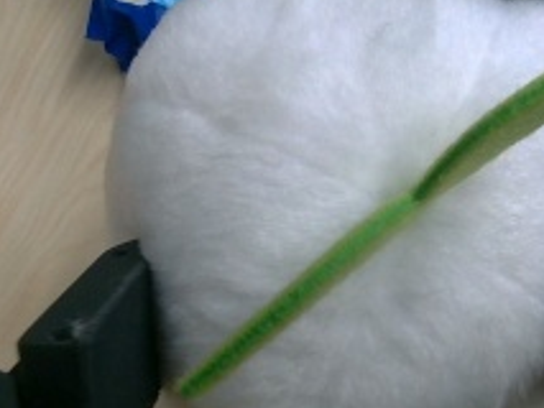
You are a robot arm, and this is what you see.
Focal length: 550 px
What distance is the spot at pixel (65, 70) from the camera at? Tell me briefly.
The spot at pixel (65, 70) sits 14.0 inches from the camera.
What depth would a depth sensor at the camera report for the spot at pixel (450, 1)? Use a full sentence.
Seen from the camera, the spot at pixel (450, 1) lies at a depth of 3.3 inches.
Distance from camera to the spot at pixel (42, 67) minus distance to the spot at pixel (57, 386): what is it? Use a full sentence.
How much farther the spot at pixel (42, 67) is than the spot at pixel (57, 386) from the camera: 11.2 inches.
Calculate the distance from the spot at pixel (154, 172) to the spot at pixel (136, 133). Use a full sentence.
Measured point to point, the spot at pixel (154, 172) and the spot at pixel (136, 133) are 0.3 inches apart.
From where this photo was taken, how far away is the spot at pixel (154, 172)? Use a full sentence.
Looking through the camera, the spot at pixel (154, 172) is about 3.5 inches away.
